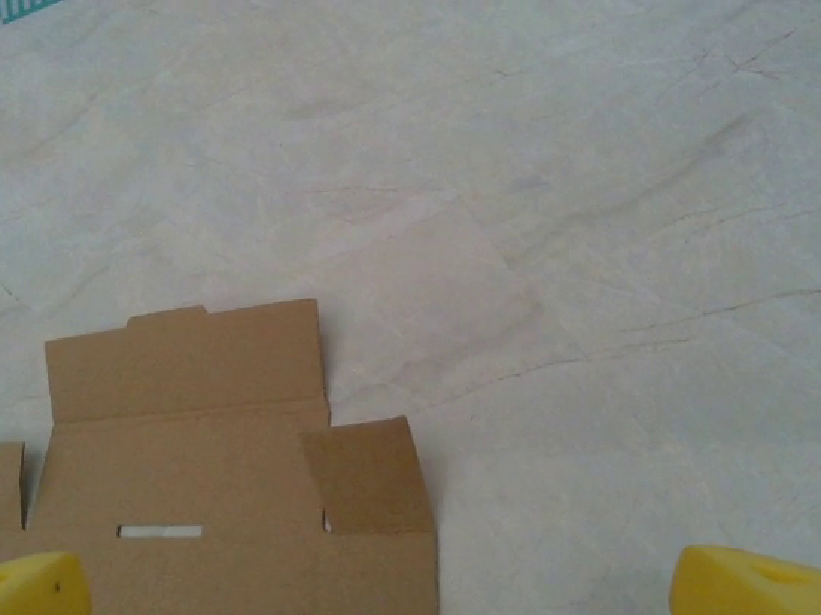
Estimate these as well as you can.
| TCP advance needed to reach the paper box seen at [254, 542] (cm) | 8.8 |
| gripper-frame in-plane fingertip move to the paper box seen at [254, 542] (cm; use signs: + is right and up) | -4.2, -7.7 |
